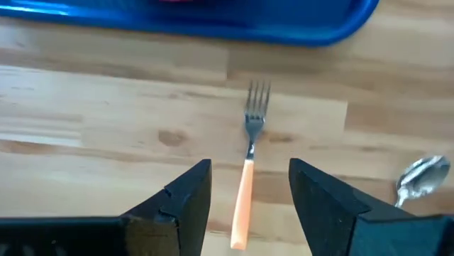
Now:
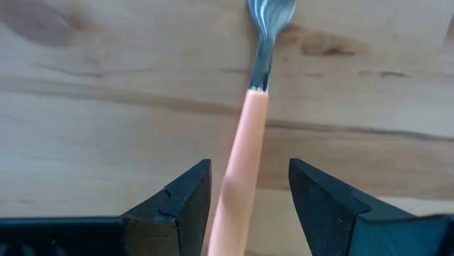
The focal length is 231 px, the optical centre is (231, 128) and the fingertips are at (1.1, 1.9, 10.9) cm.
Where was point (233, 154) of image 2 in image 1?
[240, 188]
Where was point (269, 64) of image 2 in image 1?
[253, 148]
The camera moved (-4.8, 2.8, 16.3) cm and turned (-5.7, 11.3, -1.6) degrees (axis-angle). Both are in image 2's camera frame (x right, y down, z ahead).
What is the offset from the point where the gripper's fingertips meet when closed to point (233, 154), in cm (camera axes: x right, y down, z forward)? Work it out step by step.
Same point in image 1: (240, 188)
Lens distortion: small
Corrected for the turn = (240, 188) rotated by (5.7, -11.3, 1.6) degrees = (193, 164)
Shift in x = 193 - 233 = -40 px
Pixels from centre = 193 - 231 = -38 px
Depth = (focal length * move right - pixels from centre * move ahead) / shift = (231 * (-4.8) - (-38) * 16.3) / (-40) = (-1108.8 - (-619.4)) / (-40) = -489.4 / (-40) = 12.2 cm
Right of the camera = (x - centre x) * depth / focal length = (233 - 231) * 12.2 / 231 = 0.1 cm
Down from the camera = (y - centre y) * depth / focal length = (154 - 128) * 12.2 / 231 = 1.4 cm
From the fingertips = (right, down, depth) - fingertips = (0.1, 1.4, 12.2) - (1.1, 1.9, 10.9) = (-1.0, -0.5, 1.3) cm
Between the fingers? maybe
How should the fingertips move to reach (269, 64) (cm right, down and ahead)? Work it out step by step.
Same point in image 1: (253, 148)
Lens distortion: small
Corrected for the turn = (253, 148) rotated by (5.7, -11.3, 1.6) degrees = (207, 125)
Shift in x = 207 - 269 = -62 px
Pixels from centre = 207 - 231 = -24 px
Depth = (focal length * move right - pixels from centre * move ahead) / shift = (231 * (-4.8) - (-24) * 16.3) / (-62) = (-1108.8 - (-391.2)) / (-62) = -717.6 / (-62) = 11.6 cm
Right of the camera = (x - centre x) * depth / focal length = (269 - 231) * 11.6 / 231 = 1.9 cm
Down from the camera = (y - centre y) * depth / focal length = (64 - 128) * 11.6 / 231 = -3.2 cm
From the fingertips = (right, down, depth) - fingertips = (1.9, -3.2, 11.6) - (1.1, 1.9, 10.9) = (0.8, -5.1, 0.7) cm
Between the fingers? no
